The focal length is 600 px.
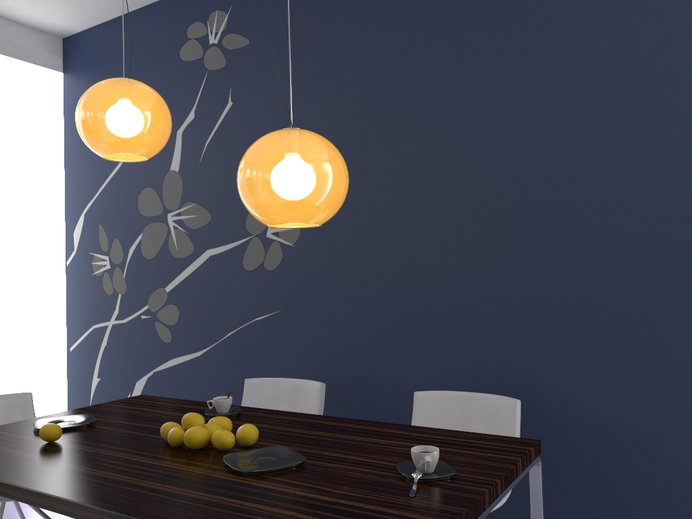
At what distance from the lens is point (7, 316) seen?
4958mm

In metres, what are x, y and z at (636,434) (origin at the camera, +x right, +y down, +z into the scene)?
(1.34, 0.81, 2.76)

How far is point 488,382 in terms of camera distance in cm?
314

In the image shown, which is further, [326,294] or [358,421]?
[326,294]

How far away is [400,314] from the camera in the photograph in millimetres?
3413

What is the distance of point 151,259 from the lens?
453 cm

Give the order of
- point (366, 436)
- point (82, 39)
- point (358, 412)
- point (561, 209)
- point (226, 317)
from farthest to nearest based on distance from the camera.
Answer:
point (82, 39), point (226, 317), point (358, 412), point (561, 209), point (366, 436)

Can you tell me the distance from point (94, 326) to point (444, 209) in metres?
3.14

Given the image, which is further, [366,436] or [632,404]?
[632,404]

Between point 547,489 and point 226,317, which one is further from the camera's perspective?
point 226,317

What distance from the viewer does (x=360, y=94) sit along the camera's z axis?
357cm

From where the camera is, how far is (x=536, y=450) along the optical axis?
2003 millimetres

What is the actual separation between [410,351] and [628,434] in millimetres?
1159

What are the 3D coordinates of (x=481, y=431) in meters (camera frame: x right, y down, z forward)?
(0.62, 0.78, 2.72)

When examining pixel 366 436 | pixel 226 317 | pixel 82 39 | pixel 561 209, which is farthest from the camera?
pixel 82 39

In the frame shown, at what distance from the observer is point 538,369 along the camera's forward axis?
9.84 ft

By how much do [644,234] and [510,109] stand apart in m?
0.91

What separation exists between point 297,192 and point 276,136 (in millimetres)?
197

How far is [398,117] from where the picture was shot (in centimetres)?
344

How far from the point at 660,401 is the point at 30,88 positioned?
5.31 m

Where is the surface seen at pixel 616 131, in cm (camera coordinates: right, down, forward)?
(128, -60, 283)

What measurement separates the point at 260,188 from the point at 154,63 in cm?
327

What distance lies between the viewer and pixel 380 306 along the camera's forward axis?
3479 mm
